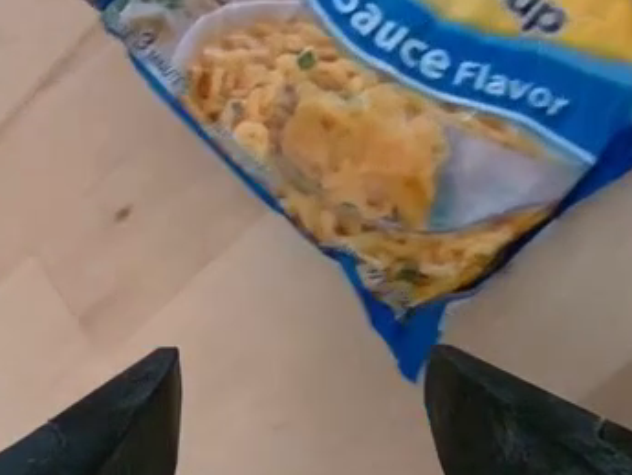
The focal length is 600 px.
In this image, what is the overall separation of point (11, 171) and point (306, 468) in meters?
0.14

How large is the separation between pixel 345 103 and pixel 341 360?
0.07 m

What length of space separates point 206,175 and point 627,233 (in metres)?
0.12

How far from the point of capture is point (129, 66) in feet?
0.64

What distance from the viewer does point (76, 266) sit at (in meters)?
0.19

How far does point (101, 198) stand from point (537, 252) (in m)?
0.13

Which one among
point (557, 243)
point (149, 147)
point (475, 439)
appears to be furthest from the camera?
point (149, 147)

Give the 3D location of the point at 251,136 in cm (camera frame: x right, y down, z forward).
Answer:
(-1.6, -2.5, 14.7)

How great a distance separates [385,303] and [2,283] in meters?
0.14

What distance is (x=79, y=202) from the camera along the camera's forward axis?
19.3 cm

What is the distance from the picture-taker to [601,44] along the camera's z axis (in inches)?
5.35

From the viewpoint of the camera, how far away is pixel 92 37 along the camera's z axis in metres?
0.20

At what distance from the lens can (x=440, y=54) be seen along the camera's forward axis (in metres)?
0.14

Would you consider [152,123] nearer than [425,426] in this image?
No

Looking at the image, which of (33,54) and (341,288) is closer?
(341,288)

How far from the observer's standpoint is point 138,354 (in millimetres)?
183

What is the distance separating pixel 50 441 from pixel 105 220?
0.443 ft

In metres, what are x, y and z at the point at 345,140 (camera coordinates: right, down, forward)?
(0.006, -0.022, 0.140)

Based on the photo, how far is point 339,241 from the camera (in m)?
0.14

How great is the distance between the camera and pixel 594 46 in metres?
0.14

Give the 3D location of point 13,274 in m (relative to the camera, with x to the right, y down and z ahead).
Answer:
(-0.105, 0.013, 0.196)

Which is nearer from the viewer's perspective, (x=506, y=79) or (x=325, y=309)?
(x=506, y=79)

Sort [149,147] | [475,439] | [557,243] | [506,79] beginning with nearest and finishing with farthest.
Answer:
[475,439] < [506,79] < [557,243] < [149,147]
